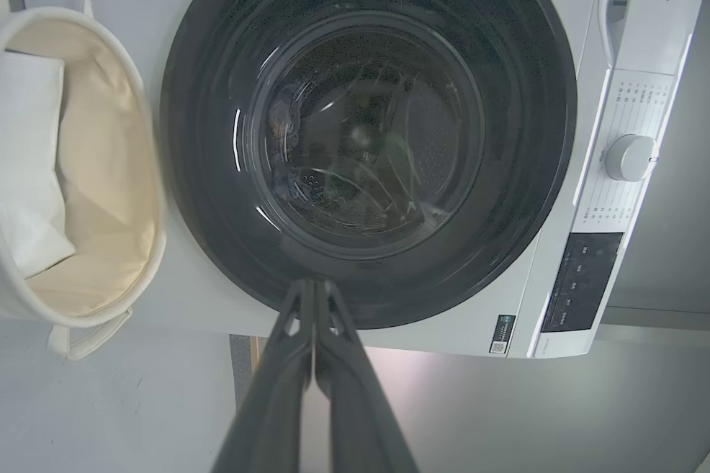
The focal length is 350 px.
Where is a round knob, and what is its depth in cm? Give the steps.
Location: (628, 158)
Edge pixels: (623, 180), (631, 133)
Size in the image = √((631 - 623)² + (180 - 133)²) = 48 px
Real size ≈ 5.8 cm
Depth = focal length × real size / size in the image = 350 × 5.8 / 48 = 42.3 cm
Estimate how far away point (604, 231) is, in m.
0.462
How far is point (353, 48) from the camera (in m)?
0.430
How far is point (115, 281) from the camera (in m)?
0.404
